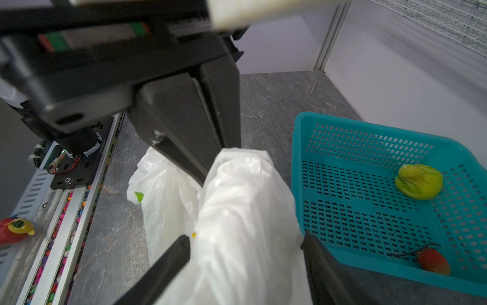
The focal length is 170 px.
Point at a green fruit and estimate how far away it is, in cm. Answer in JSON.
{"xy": [418, 179], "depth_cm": 34.6}
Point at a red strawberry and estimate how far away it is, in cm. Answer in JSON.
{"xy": [433, 263], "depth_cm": 28.5}
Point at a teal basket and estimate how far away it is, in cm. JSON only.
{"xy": [367, 223], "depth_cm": 34.7}
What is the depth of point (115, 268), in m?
0.28
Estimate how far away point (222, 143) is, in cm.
8.7
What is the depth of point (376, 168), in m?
0.42
